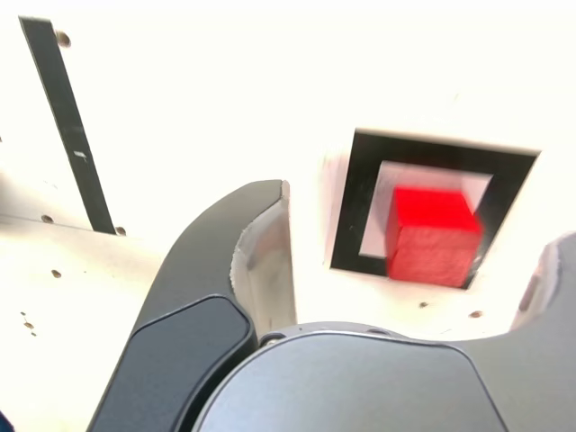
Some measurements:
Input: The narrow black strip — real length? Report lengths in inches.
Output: Approx. 5.9 in.
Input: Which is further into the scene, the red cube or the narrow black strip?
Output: The narrow black strip.
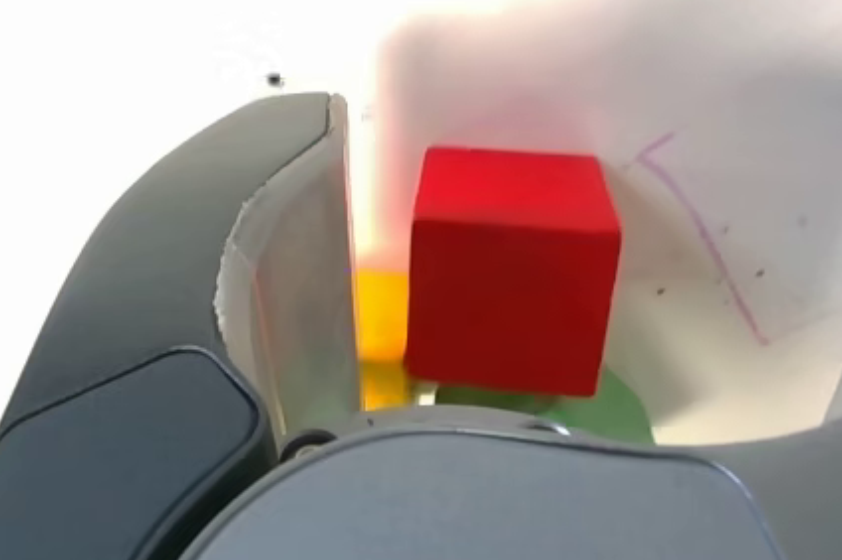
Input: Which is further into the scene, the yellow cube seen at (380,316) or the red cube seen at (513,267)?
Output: The yellow cube.
